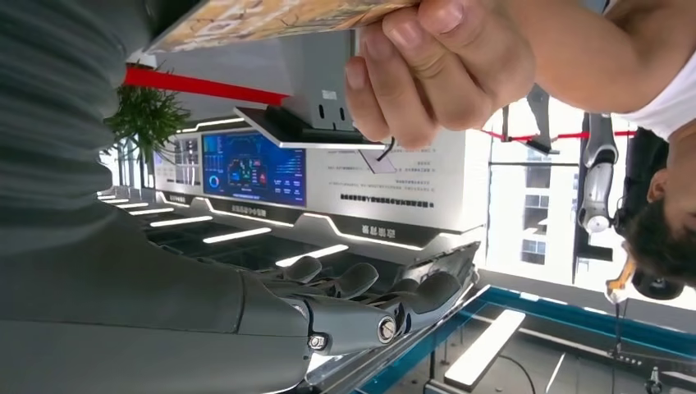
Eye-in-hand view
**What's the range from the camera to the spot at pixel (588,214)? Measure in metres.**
about 1.478 m

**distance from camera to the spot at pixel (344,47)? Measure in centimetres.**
about 133.0 cm

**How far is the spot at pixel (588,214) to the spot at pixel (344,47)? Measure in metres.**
about 1.218 m

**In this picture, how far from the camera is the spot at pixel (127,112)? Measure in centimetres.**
about 245.2 cm

